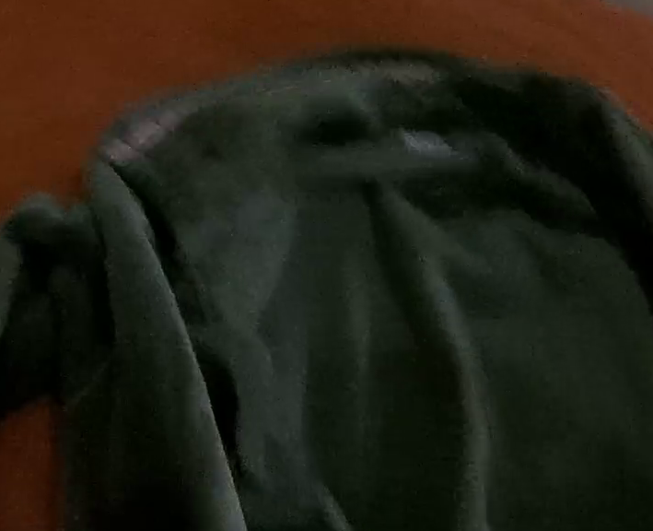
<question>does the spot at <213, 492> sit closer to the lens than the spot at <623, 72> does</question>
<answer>Yes</answer>
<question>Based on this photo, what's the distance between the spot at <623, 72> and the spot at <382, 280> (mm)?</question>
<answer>Around 395 mm, point to point.</answer>
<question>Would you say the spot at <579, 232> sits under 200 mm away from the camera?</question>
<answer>No</answer>
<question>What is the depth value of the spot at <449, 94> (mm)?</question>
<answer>About 401 mm from the camera.</answer>
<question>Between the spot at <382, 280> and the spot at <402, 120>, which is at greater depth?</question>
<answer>The farther one is the spot at <402, 120>.</answer>
